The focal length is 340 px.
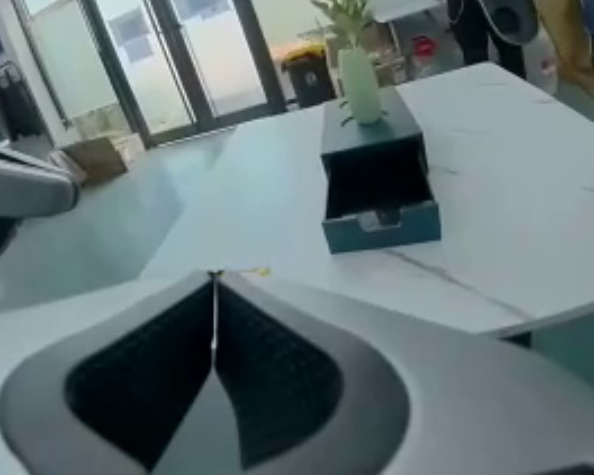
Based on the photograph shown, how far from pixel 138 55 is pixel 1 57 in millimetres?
1669

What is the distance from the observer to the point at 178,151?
10.530 feet

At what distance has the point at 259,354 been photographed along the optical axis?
10.4 centimetres

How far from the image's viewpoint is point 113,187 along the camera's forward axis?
113.25 inches

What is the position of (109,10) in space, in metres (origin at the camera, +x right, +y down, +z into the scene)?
(-1.877, -2.193, 2.514)

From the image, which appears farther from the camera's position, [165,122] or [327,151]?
[165,122]

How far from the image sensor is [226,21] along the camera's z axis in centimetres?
267.4

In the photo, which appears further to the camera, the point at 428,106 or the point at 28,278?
the point at 28,278

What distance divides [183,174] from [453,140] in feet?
8.316

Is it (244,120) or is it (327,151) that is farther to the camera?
(244,120)

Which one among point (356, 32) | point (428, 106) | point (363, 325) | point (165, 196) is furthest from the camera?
point (165, 196)

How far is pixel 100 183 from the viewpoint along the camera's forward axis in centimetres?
304.7

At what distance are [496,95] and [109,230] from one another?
241.1 centimetres

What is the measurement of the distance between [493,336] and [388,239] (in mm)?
155

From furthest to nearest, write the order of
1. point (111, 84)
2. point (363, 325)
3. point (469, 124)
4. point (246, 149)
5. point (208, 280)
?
point (111, 84) > point (246, 149) > point (469, 124) > point (208, 280) > point (363, 325)

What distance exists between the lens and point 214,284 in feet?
0.377

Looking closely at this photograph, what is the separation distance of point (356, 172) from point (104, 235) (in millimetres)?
2234

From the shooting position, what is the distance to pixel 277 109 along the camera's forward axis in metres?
3.207

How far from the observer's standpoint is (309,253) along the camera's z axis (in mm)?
457

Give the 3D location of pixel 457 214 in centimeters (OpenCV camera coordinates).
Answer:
(20.0, -1.9, 43.0)

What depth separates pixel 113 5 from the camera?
2.491 m

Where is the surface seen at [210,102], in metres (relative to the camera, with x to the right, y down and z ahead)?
(-0.868, -1.345, 3.189)

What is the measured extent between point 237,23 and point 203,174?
1.501 m
